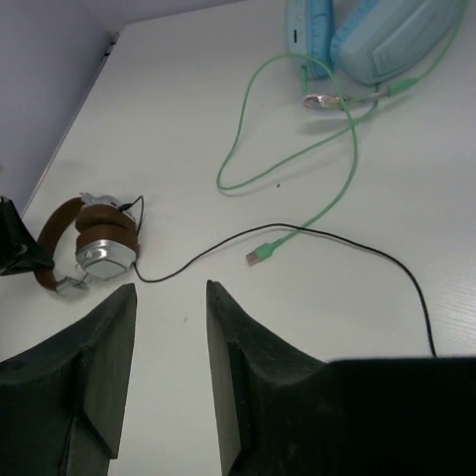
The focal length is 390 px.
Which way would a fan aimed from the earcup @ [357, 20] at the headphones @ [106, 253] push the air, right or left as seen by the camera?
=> Left
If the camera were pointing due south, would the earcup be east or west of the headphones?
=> West
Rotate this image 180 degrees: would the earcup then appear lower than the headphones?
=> Yes
